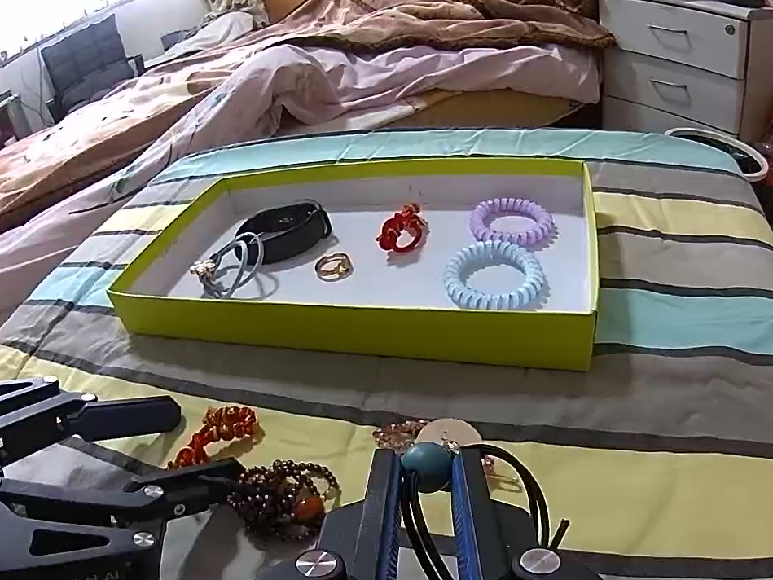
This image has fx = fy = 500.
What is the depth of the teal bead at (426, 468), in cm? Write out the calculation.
Real span ≈ 1.3 cm
Opposite edges: (426, 441), (426, 492)
Span in the image = 492 − 441 = 51 px
Distance from the camera = focal length × real span ÷ span in the image = 500 × 1.3 ÷ 51 = 12.7 cm
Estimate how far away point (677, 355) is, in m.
0.211
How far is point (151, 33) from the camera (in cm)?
215.3
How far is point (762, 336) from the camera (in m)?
0.209
